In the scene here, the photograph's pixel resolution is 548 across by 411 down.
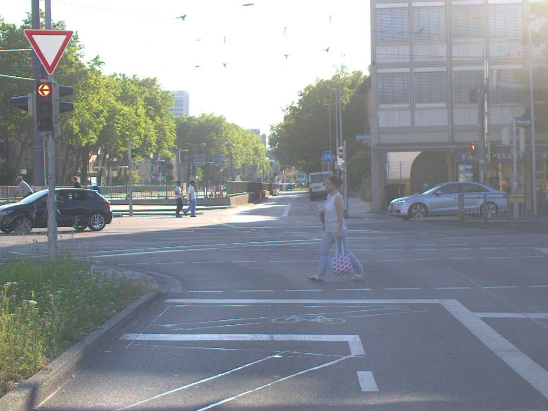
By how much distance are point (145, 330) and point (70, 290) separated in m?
1.26

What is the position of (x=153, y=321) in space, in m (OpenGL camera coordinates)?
(-1.31, -1.26, -14.87)

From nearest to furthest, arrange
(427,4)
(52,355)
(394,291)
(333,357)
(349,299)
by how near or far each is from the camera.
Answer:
(52,355) → (333,357) → (349,299) → (394,291) → (427,4)

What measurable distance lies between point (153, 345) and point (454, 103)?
177 ft

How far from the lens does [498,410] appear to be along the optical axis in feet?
30.6

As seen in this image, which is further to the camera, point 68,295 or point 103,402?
point 68,295

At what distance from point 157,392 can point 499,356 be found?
3.51m

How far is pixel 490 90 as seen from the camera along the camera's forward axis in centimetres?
6054

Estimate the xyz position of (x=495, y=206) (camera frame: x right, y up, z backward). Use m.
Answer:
(7.50, -0.04, -46.48)

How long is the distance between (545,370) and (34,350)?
4.15m

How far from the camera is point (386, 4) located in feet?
215

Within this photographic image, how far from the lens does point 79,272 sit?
52.2ft

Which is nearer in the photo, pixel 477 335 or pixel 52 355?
pixel 52 355

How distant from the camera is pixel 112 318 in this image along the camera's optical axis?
13.7 metres

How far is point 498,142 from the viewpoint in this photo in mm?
59895

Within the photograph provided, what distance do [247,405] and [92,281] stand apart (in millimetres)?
6214

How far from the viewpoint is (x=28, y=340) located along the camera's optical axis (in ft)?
36.0

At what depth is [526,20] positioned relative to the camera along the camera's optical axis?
213 feet

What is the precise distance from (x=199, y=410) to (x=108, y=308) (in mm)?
5054

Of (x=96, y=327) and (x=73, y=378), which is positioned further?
(x=96, y=327)

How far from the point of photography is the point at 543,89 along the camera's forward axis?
6015cm

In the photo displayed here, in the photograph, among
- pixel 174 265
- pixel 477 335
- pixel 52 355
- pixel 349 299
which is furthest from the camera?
pixel 174 265

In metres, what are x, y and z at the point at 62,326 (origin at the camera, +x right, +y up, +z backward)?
(-1.72, -0.98, -11.10)
